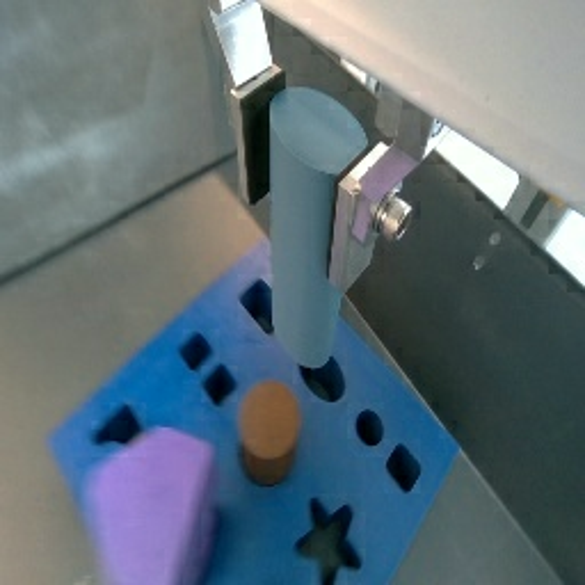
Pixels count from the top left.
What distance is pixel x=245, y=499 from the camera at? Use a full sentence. The estimated depth of pixel x=245, y=499 from the camera is 10.2 in.
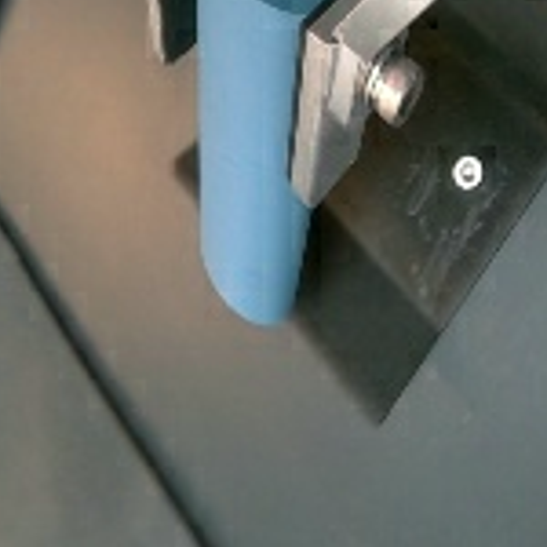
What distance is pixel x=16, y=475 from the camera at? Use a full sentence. The estimated depth of pixel x=16, y=475 from the camera is 11.9 in.
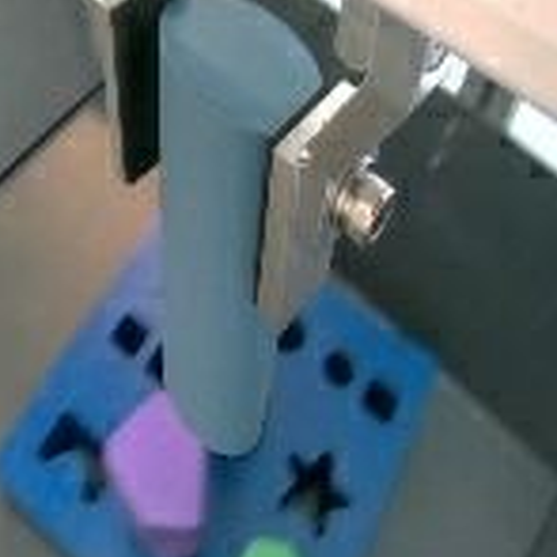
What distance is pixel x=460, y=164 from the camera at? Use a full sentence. The estimated depth of pixel x=460, y=164 from the camera is 17.3 in.
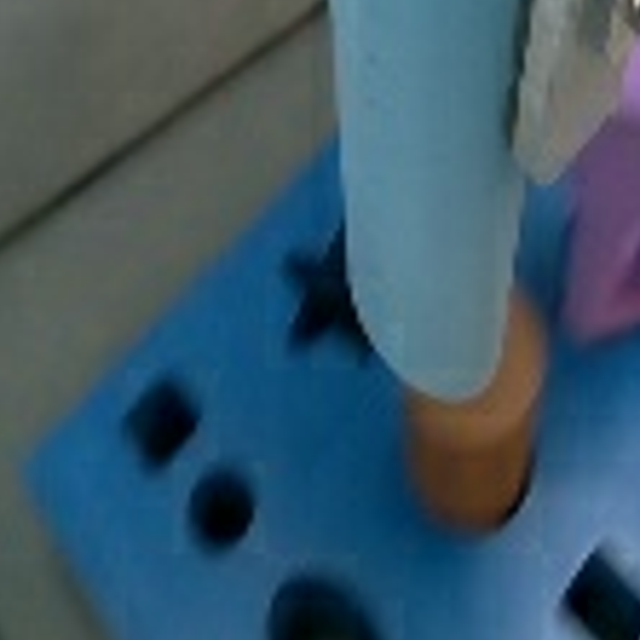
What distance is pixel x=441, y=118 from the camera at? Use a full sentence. The estimated depth of pixel x=441, y=118 from the camera is 5.5 in.
